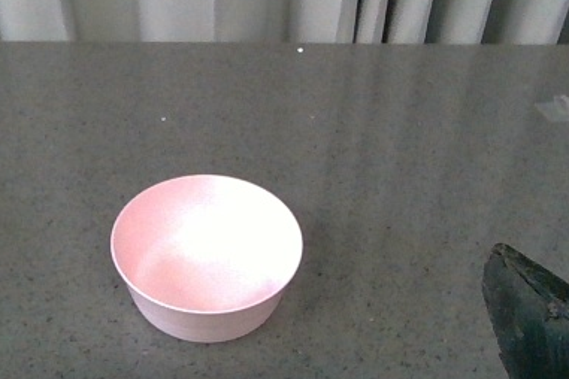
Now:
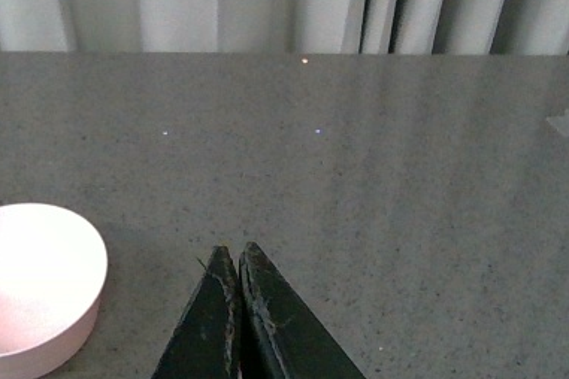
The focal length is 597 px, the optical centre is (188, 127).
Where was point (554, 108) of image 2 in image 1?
[543, 95]
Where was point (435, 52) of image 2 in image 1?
[427, 42]
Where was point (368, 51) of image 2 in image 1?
[362, 40]
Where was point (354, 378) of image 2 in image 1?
on the gripper
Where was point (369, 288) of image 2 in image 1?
[360, 264]
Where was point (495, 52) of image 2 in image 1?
[486, 42]
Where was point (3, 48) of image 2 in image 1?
[4, 38]
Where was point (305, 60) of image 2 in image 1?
[300, 49]
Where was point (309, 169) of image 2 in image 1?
[304, 153]
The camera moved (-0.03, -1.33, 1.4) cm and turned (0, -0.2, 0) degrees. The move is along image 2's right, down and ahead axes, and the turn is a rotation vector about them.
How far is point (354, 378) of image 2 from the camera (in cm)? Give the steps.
Same point in image 1: it moves with the camera, so can't triangulate
Depth by eye ≈ 7.0 cm
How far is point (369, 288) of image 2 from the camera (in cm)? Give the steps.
Same point in image 1: (360, 264)
Lens distortion: small
Without the rotation = (360, 264) rotated by (0, 0.2, 0) degrees = (362, 264)
Disparity in y = 264 - 288 = -24 px
Pixels from centre = 264 - 127 = 137 px
Depth = (focal length * move down - pixels from centre * move ahead) / disparity = (597 * (-1.33) - 137 * 1.4) / (-24) = (-794.01 - 191.8) / (-24) = -985.81 / (-24) = 41.1 cm
